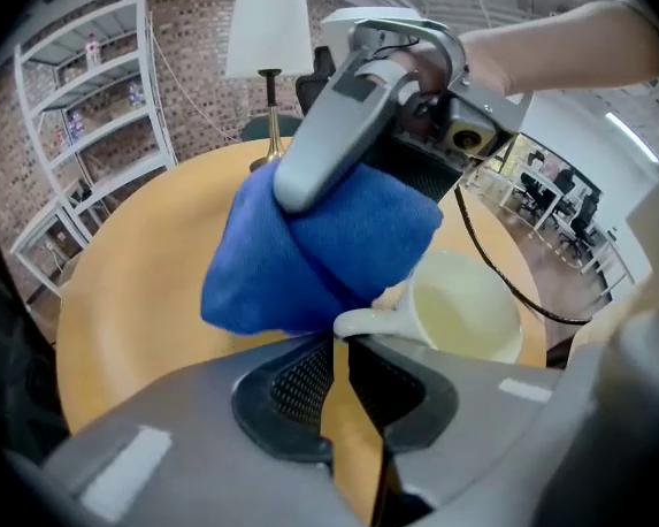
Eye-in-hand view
> Distance of the spot at (205, 188) from the lens?
(a) 0.323 m
(b) 0.150 m
(a)
> Tell me how far into the scene the spot at (192, 354) sits, measured from the camera.
(a) 0.068 m
(b) 0.136 m
(b)
> Is the spot at (232, 124) at less than 0.7 m from the camera?
(a) Yes
(b) No
(b)
> Is it the spot at (259, 344) or the spot at (484, 243) that's farther from the camera?
(a) the spot at (484, 243)
(b) the spot at (259, 344)
(a)
> Estimate the distance from the camera to the spot at (215, 215).
(a) 0.153 m
(b) 0.264 m
(b)
> What depth does the camera see the spot at (458, 227) at?
(a) 0.282 m
(b) 0.182 m
(a)
> What's the as-the-crow-flies distance from the spot at (215, 215) to the spot at (232, 124)?
(a) 2.059 m
(b) 1.409 m
(a)
